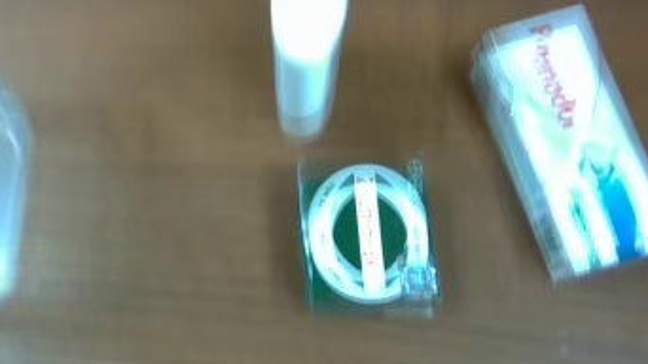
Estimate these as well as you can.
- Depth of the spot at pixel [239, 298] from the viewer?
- The spot at pixel [239, 298] sits about 31.2 cm away.
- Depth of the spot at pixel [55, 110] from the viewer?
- The spot at pixel [55, 110] sits about 33.5 cm away.
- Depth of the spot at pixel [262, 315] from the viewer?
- The spot at pixel [262, 315] sits about 31.1 cm away.
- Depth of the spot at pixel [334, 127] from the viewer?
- The spot at pixel [334, 127] sits about 34.4 cm away.
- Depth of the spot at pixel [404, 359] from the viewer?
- The spot at pixel [404, 359] sits about 31.0 cm away.
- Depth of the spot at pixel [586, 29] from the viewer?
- The spot at pixel [586, 29] sits about 37.1 cm away.
